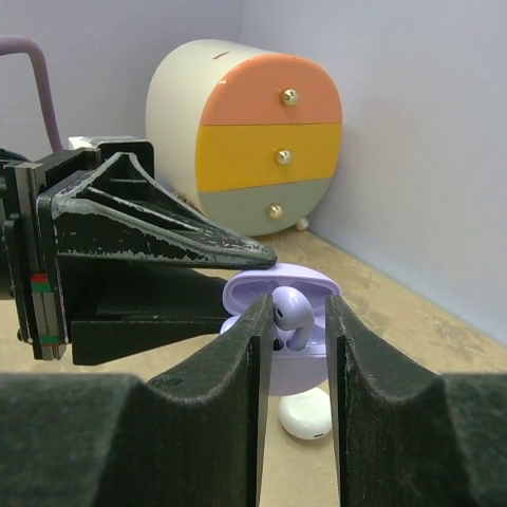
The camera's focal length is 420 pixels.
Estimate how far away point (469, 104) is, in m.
0.489
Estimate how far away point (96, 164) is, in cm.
21.5
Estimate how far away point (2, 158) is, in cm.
18.1
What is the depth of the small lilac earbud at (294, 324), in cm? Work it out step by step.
Physical size ≈ 2.3 cm
Edge pixels: (292, 287), (297, 350)
Size in pixels = √((297 - 292)² + (350 - 287)²) = 63 px
Depth = focal length · physical size / size in pixels = 420 · 2.3 / 63 = 15.3 cm
